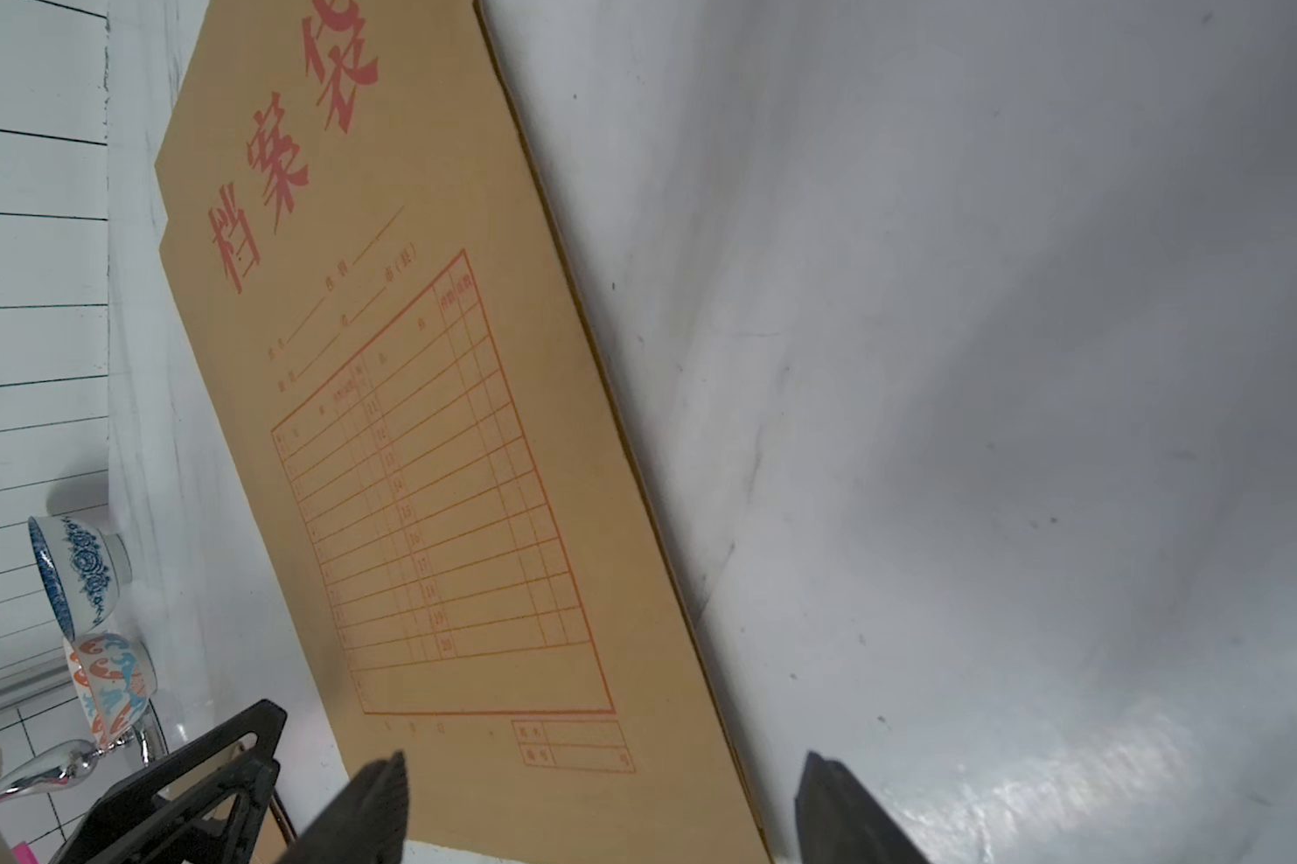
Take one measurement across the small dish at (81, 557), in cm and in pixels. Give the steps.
Actual span ≈ 10.4 cm
Opposite edges: (68, 516), (102, 624)
Apparent span = √((102 − 68)² + (624 − 516)²) = 113 px
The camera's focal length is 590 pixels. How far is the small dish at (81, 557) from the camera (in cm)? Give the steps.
Distance from the camera = focal length × actual span / apparent span = 590 × 10.4 / 113 = 54.3 cm
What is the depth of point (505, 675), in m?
0.214
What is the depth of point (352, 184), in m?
0.210
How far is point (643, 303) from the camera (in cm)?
14.5
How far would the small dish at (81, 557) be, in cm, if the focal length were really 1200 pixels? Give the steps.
Distance from the camera = focal length × actual span / apparent span = 1200 × 10.4 / 113 = 110.4 cm
